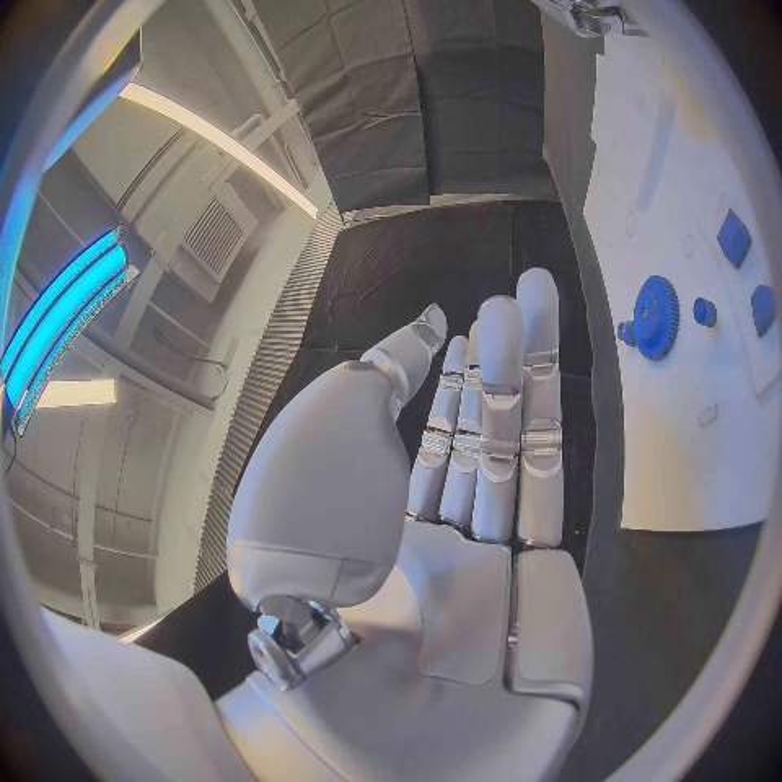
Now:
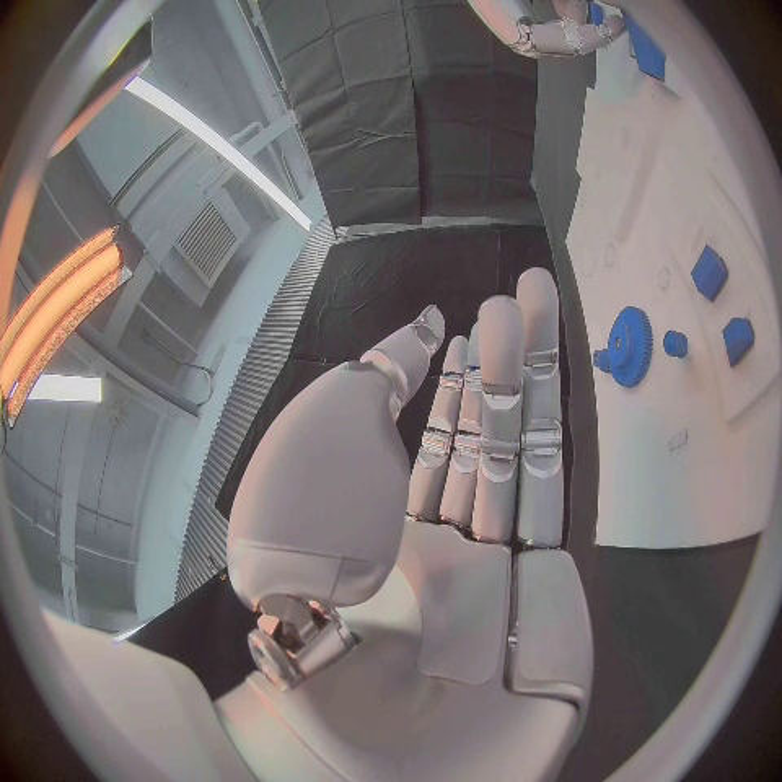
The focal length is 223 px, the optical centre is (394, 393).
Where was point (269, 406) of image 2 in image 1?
[282, 396]
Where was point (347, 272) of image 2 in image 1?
[357, 257]
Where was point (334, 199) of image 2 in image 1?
[340, 184]
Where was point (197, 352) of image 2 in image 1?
[210, 347]
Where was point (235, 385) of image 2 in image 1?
[248, 377]
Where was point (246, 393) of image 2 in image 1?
[260, 384]
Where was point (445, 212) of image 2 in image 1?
[454, 190]
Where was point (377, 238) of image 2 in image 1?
[385, 221]
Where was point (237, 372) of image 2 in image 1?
[250, 363]
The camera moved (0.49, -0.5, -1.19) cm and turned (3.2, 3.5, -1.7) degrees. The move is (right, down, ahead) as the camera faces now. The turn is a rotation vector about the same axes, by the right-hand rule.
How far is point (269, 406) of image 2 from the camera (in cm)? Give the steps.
Match in image 1: (282, 396)
Lens distortion: too large to triangulate
Estimated depth ≈ 104.8 cm
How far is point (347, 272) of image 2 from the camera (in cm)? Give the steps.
Match in image 1: (357, 257)
Lens distortion: too large to triangulate
Estimated depth ≈ 124.5 cm
